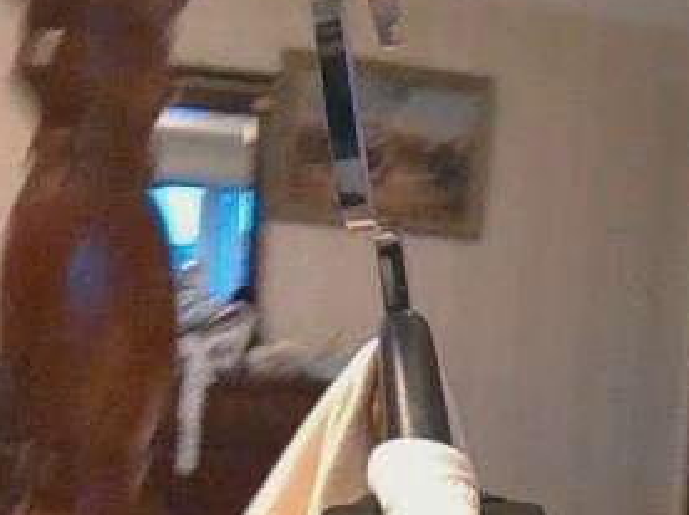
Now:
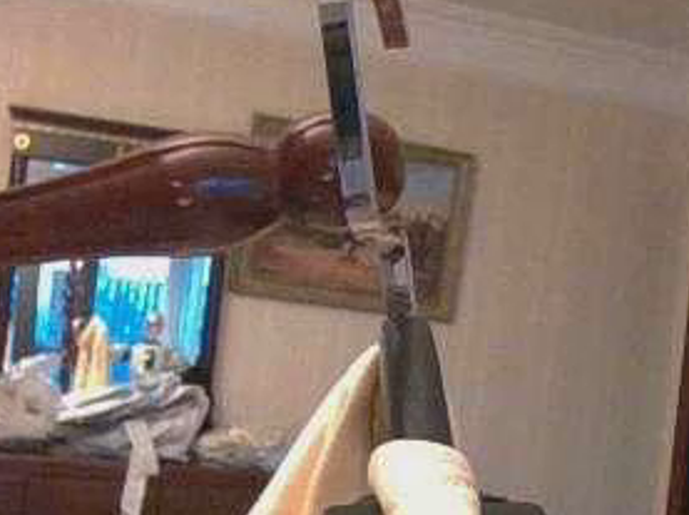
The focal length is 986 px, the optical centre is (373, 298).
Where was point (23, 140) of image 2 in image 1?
hidden
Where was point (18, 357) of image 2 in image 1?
hidden
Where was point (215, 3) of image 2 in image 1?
out of view
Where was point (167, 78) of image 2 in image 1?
[199, 15]
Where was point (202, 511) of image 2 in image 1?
[258, 414]
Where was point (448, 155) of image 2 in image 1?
[471, 80]
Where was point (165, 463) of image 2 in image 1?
[219, 374]
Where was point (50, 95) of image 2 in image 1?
hidden
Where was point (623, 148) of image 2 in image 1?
[637, 65]
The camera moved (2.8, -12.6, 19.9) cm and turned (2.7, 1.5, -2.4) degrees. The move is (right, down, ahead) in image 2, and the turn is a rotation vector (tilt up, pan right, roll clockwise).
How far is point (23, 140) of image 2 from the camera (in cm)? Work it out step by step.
Same point in image 1: hidden, so can't triangulate
Estimated depth ≈ 310.6 cm
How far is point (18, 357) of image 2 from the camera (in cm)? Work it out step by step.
Same point in image 1: hidden, so can't triangulate
Estimated depth ≈ 311.8 cm
